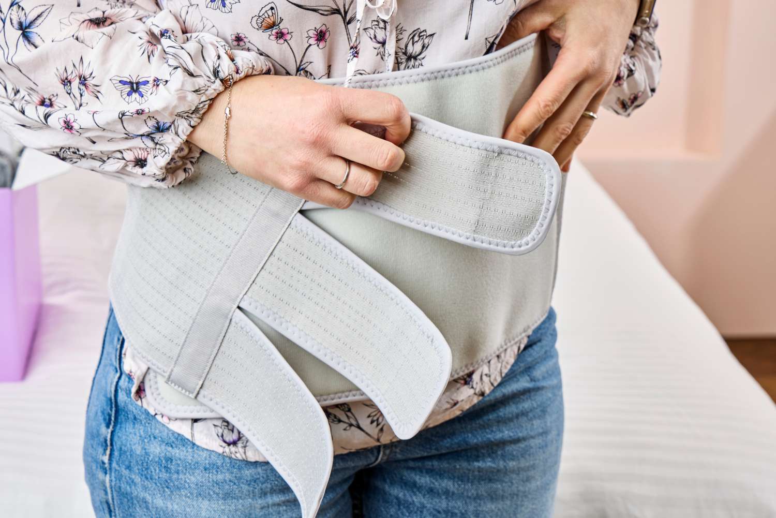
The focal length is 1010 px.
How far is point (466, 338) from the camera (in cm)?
72.6
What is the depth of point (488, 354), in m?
0.74
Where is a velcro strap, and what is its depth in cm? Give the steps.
Position in the image: (469, 189)
Edge pixels: (307, 203), (558, 198)
Size in the image = sqrt((558 - 307)^2 + (203 - 198)^2) = 251 px
True size: about 16.3 cm
Depth = focal length * true size / size in the image = 1010 * 16.3 / 251 = 65.6 cm
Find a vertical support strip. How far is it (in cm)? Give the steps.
Position in the image: (230, 290)
Edge pixels: (176, 387), (285, 192)
Size in the image = sqrt((285 - 176)^2 + (387 - 192)^2) = 223 px
True size: about 15.2 cm
Depth = focal length * true size / size in the image = 1010 * 15.2 / 223 = 68.8 cm
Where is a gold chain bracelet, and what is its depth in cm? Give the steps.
Position in the image: (226, 122)
Edge pixels: (226, 169), (229, 74)
Size in the image = sqrt((229 - 226)^2 + (169 - 74)^2) = 95 px
True size: about 6.1 cm
Depth = focal length * true size / size in the image = 1010 * 6.1 / 95 = 64.9 cm
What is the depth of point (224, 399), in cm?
70.5
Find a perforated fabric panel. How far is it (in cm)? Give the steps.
Position in the image: (352, 323)
Edge pixels: (274, 251), (436, 399)
Size in the image = sqrt((436 - 274)^2 + (399 - 251)^2) = 219 px
True size: about 14.8 cm
Depth = focal length * true size / size in the image = 1010 * 14.8 / 219 = 68.3 cm
